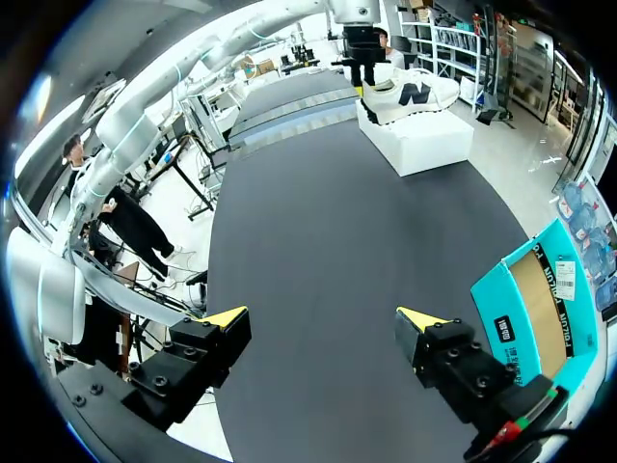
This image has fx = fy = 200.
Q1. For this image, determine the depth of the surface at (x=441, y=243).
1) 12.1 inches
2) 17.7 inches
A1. 2

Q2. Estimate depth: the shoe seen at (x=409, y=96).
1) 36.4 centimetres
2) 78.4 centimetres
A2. 1

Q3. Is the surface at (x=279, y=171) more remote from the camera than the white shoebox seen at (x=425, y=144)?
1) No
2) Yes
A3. 2

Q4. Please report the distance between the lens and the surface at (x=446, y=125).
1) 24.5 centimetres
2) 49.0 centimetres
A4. 2

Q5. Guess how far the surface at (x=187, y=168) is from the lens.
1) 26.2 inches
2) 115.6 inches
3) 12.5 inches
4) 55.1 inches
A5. 2

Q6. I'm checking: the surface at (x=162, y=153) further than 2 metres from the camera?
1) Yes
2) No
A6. 1

